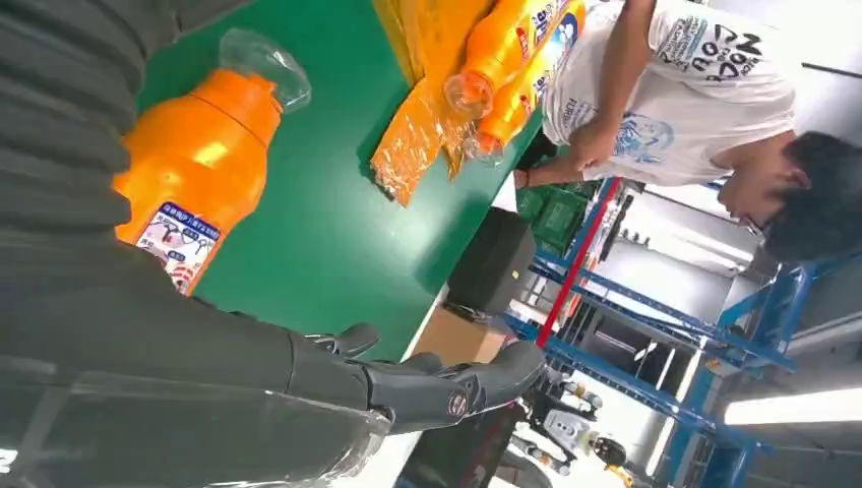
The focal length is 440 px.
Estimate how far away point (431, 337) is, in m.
0.902
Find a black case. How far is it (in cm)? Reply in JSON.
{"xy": [492, 266], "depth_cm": 89.7}
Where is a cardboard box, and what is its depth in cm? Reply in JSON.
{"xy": [458, 340], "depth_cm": 88.9}
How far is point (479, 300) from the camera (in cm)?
90.1
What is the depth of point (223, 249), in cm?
34.9
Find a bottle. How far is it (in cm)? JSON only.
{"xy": [504, 41], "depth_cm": 51.4}
